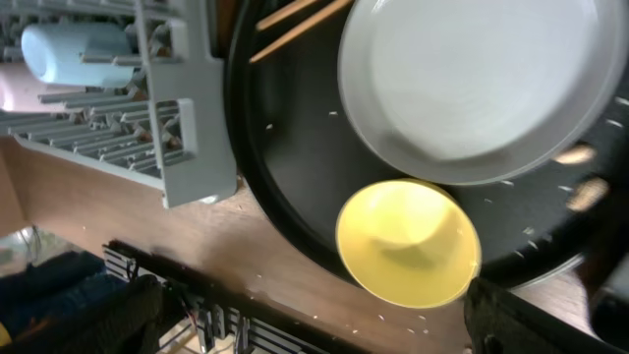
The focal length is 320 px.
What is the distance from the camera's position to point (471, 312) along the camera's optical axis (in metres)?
0.09

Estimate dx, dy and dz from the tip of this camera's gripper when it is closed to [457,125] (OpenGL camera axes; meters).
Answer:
(0.123, 0.077, -0.173)

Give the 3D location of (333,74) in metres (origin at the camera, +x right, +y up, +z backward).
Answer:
(0.021, 0.098, -0.306)

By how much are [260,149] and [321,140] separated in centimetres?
8.0

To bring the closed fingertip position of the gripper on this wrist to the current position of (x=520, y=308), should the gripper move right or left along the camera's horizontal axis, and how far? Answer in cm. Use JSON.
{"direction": "right", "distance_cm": 4.8}

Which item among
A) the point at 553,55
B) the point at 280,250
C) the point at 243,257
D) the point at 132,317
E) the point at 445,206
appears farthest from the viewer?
the point at 243,257

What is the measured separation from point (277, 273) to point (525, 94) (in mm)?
334

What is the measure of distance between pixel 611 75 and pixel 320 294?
0.34m

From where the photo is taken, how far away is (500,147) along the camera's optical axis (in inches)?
10.13

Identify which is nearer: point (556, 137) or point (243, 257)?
point (556, 137)

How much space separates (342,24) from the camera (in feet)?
0.94

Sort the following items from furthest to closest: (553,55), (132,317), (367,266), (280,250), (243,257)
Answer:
(243,257) → (280,250) → (367,266) → (553,55) → (132,317)

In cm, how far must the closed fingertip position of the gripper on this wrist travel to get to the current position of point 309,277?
31.7

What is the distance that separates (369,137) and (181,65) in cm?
19.0

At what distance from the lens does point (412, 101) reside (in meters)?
0.28

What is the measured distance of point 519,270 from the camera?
27.1 cm

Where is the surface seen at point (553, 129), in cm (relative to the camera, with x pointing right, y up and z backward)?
(17.6, 3.4, -23.0)

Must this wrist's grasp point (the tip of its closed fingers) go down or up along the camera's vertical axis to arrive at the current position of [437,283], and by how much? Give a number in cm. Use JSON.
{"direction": "down", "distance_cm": 6.3}

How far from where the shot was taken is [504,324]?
2.97 inches

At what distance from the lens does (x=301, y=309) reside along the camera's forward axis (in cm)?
42.1

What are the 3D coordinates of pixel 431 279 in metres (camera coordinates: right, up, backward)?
(0.112, -0.097, -0.295)

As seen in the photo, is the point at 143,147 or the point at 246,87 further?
the point at 143,147

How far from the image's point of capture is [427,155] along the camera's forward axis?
284mm

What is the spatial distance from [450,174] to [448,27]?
4.66 inches

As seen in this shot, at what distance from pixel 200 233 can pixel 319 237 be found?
20.0 cm

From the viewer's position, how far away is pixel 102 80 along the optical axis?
373 millimetres

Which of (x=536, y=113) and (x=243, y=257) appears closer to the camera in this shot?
(x=536, y=113)
